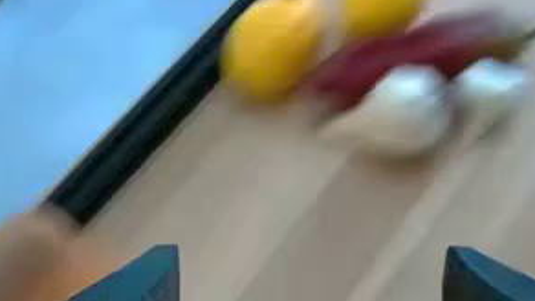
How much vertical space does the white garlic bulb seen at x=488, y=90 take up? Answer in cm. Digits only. 3.0
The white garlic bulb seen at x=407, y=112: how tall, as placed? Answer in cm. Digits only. 3.8
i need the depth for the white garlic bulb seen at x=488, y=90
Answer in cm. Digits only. 32.0
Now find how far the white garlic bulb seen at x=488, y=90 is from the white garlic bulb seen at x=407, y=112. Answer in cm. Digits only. 4.8
